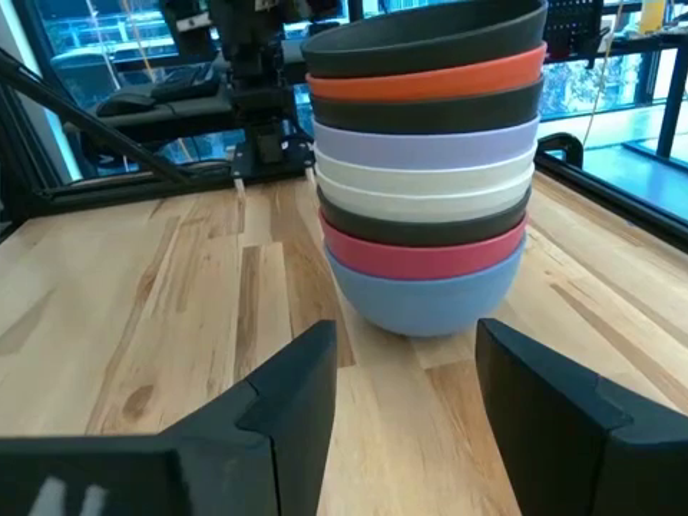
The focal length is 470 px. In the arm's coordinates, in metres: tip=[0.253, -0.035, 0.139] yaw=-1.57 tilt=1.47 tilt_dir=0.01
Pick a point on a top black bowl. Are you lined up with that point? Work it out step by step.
Top black bowl: pixel (406, 45)
Spot straight below the gripper: below the image
Gap right in the image ≈ 0.012 m
Gap up in the image ≈ 0.155 m
Image right, in the arm's axes = (cos(yaw), sin(yaw)) = (cos(-1.57), sin(-1.57)) = (0.001, -1.000)
Image up, in the arm's axes = (-sin(yaw), cos(yaw)) = (1.000, 0.001)
Move = gap right · image right + gap up · image up = 0.012 · (0.001, -1.000) + 0.155 · (1.000, 0.001) = (0.155, -0.012) m
Goal = tip + move = (0.253, -0.035) + (0.155, -0.012) = (0.408, -0.047) m
Length of the move = √(0.155² + (-0.012)²) = 0.155 m
Lined up (within 0.02 m)? 0.155 ≥ 0.02, so no
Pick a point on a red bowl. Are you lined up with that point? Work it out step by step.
Red bowl: pixel (393, 263)
Spot straight below the gripper: below the image
Gap right in the image ≈ -0.001 m
Gap up in the image ≈ 0.156 m
Image right, in the arm's axes = (cos(yaw), sin(yaw)) = (cos(-1.57), sin(-1.57)) = (0.001, -1.000)
Image up, in the arm's axes = (-sin(yaw), cos(yaw)) = (1.000, 0.001)
Move = gap right · image right + gap up · image up = -0.001 · (0.001, -1.000) + 0.156 · (1.000, 0.001) = (0.156, 0.001) m
Goal = tip + move = (0.253, -0.035) + (0.156, 0.001) = (0.409, -0.034) m
Length of the move = √(0.156² + 0.001²) = 0.156 m
Lined up (within 0.02 m)? 0.156 ≥ 0.02, so no
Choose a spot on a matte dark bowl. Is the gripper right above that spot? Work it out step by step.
Matte dark bowl: pixel (498, 109)
Spot straight below the gripper: below the image
Gap right in the image ≈ 0.058 m
Gap up in the image ≈ 0.159 m
Image right, in the arm's axes = (cos(yaw), sin(yaw)) = (cos(-1.57), sin(-1.57)) = (0.001, -1.000)
Image up, in the arm's axes = (-sin(yaw), cos(yaw)) = (1.000, 0.001)
Move = gap right · image right + gap up · image up = 0.058 · (0.001, -1.000) + 0.159 · (1.000, 0.001) = (0.159, -0.058) m
Goal = tip + move = (0.253, -0.035) + (0.159, -0.058) = (0.412, -0.093) m
Length of the move = √(0.159² + (-0.058)²) = 0.169 m
Lined up (within 0.02 m)? 0.169 ≥ 0.02, so no
